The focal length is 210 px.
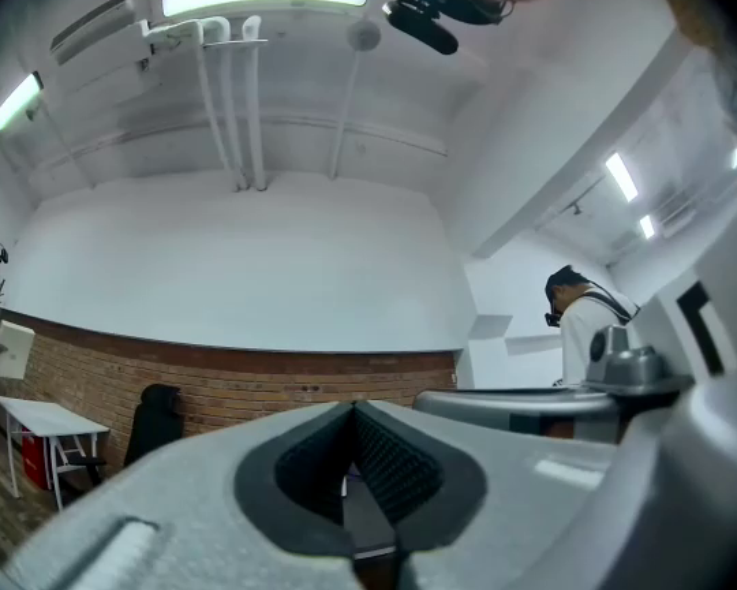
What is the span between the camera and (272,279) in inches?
51.63

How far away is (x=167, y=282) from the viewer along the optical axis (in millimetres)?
1079

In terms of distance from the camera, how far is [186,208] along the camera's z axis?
1.34 m

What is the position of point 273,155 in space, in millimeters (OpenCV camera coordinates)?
(-872, -1332, 1627)

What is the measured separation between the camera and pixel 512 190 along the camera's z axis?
3.938 ft

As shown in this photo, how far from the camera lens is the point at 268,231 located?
4.775ft

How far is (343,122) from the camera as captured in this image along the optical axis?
1.42 meters

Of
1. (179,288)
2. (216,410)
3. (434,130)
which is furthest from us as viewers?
(434,130)

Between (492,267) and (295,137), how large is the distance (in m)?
2.06

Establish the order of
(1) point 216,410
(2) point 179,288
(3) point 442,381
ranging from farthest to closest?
(3) point 442,381
(2) point 179,288
(1) point 216,410

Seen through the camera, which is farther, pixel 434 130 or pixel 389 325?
pixel 434 130

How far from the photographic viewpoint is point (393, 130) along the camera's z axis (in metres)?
1.66

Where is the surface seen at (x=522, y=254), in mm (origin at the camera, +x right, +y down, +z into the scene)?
(1889, -508, 2220)

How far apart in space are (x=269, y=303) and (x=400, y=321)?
0.90 metres

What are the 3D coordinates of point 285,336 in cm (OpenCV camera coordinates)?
(-50.6, 25.5, 118.9)

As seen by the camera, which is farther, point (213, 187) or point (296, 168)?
point (296, 168)

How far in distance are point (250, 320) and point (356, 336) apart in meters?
0.69

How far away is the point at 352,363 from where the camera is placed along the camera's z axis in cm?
136.1

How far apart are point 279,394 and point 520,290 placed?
2402 millimetres

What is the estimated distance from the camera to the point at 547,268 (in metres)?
2.35

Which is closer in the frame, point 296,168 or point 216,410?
point 216,410

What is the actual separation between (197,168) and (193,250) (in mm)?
1094

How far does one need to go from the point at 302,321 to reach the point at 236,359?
1.681ft
